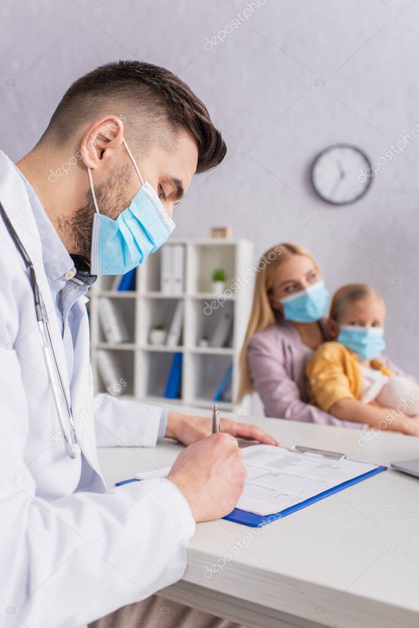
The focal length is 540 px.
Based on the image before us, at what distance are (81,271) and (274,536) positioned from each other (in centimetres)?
63

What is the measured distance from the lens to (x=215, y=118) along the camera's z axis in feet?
11.8

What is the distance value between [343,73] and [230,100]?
729mm

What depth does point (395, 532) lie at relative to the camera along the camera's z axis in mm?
700

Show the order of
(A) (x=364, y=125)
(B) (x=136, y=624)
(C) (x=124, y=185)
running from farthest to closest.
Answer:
(A) (x=364, y=125) → (C) (x=124, y=185) → (B) (x=136, y=624)

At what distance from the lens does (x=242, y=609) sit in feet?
2.07

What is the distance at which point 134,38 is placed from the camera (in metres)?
3.45

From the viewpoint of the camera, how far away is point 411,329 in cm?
315

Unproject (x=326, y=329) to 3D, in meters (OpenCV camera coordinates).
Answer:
(0.51, 0.07, 2.35)

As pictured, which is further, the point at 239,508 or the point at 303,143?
the point at 303,143

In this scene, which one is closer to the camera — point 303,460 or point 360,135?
point 303,460

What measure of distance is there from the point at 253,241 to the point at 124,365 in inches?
49.3

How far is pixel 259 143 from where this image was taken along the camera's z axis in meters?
3.50

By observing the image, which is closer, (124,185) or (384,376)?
(124,185)

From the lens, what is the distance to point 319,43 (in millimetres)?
3281

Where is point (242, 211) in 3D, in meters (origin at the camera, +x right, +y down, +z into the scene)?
(0.22, -0.69, 3.58)

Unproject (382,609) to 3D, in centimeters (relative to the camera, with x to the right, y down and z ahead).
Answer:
(17, 29, 53)

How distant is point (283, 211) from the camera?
346cm

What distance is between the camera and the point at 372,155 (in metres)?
3.24

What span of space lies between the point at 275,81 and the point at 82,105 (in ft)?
8.99

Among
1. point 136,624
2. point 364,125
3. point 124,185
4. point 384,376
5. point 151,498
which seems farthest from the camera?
point 364,125

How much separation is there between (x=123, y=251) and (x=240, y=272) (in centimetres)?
233

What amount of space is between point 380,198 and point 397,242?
0.95 feet
